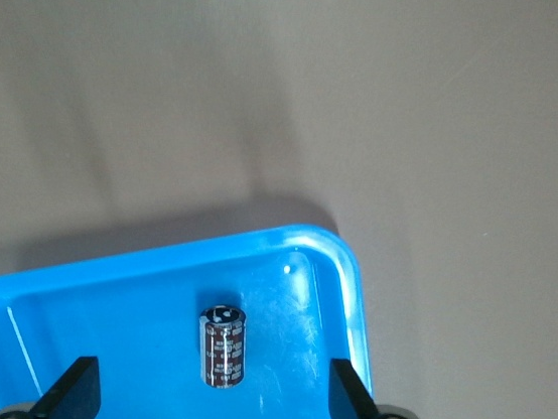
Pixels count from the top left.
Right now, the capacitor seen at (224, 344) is 8.4 cm from the gripper tips.
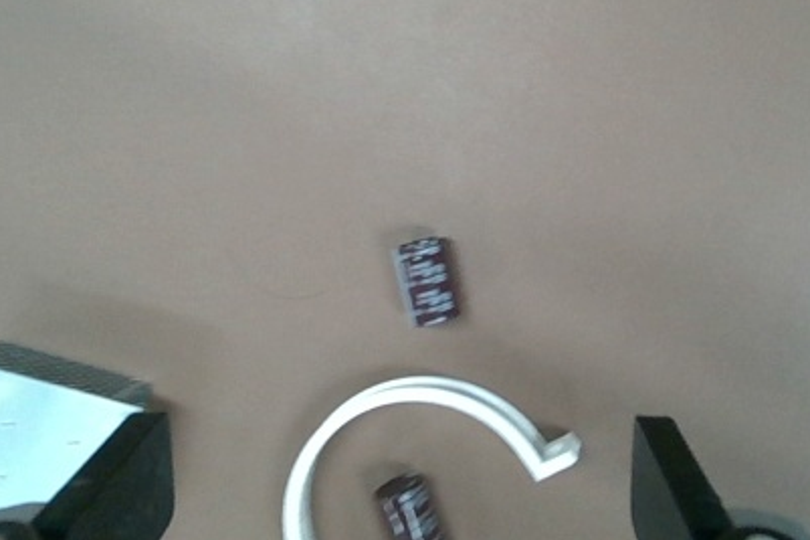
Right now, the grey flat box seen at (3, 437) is 40.2 cm from the gripper tips.
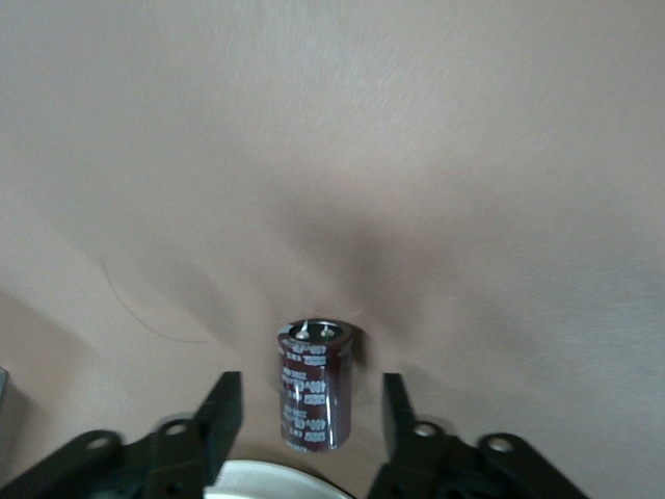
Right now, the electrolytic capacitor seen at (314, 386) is 1.8 cm from the gripper tips.
